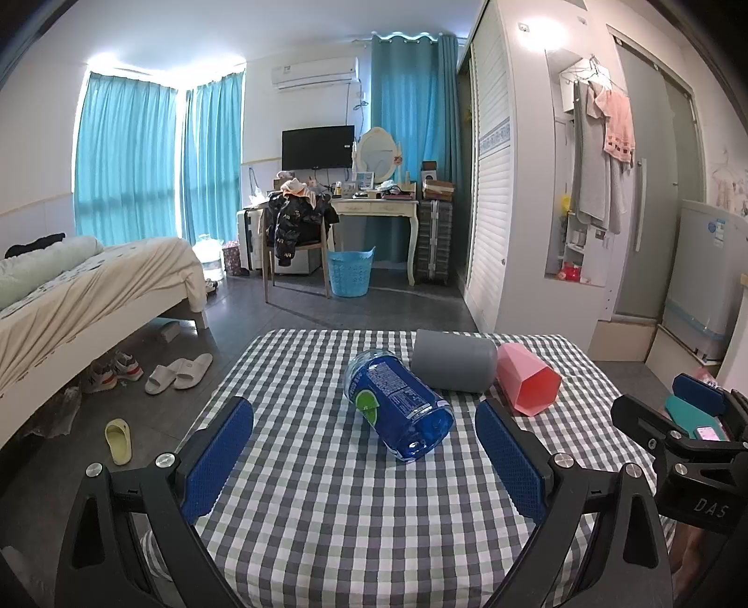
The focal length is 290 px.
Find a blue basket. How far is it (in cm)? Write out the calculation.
Location: (349, 269)
Edges: (329, 275), (370, 272)
Size in pixels = √((370 − 329)² + (275 − 272)²) = 41 px
Actual size ≈ 29.8 cm
Depth = focal length × actual size ÷ size in pixels = 290 × 29.8 ÷ 41 = 210.8 cm
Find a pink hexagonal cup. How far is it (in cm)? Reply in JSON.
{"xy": [531, 385], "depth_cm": 27.6}
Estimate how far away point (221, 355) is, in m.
1.34
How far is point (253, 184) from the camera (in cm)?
268.9
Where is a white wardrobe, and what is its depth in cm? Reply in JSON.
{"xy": [492, 133], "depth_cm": 123.9}
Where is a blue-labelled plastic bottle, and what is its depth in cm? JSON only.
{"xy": [409, 416], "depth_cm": 22.2}
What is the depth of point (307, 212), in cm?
166.7
